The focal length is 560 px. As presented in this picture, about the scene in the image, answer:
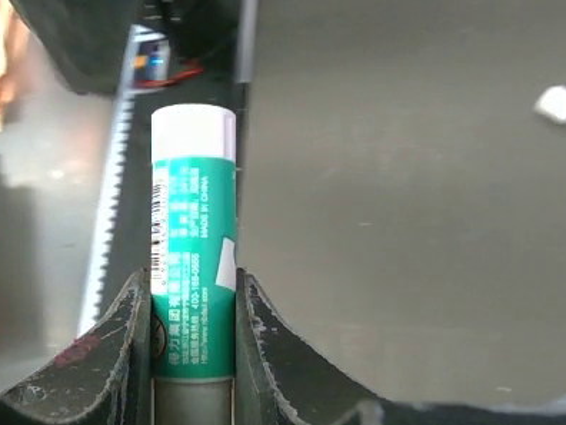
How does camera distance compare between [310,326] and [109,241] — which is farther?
[109,241]

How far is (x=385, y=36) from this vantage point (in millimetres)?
476

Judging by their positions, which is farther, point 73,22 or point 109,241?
point 109,241

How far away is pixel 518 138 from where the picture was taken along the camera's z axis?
1.385 ft

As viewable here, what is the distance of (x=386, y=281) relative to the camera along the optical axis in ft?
1.358

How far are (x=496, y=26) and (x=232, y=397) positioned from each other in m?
0.449

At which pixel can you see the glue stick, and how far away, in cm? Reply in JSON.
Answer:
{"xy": [190, 221], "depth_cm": 11.9}

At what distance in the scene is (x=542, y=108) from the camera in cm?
42.3

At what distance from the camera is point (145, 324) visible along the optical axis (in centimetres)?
10.5

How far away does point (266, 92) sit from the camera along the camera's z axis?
49.0 centimetres

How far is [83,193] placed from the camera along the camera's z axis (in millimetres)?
503

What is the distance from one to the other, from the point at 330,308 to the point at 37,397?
0.359 meters

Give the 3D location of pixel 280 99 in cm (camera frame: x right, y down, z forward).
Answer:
(-0.3, -9.7, 48.4)

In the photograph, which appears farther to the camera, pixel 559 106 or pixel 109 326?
pixel 559 106

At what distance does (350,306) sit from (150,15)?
27.2 centimetres

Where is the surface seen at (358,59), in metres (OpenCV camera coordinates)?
(0.061, -0.127, 0.476)

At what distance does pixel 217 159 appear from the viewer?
4.86 inches

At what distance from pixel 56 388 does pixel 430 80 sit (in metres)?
0.427
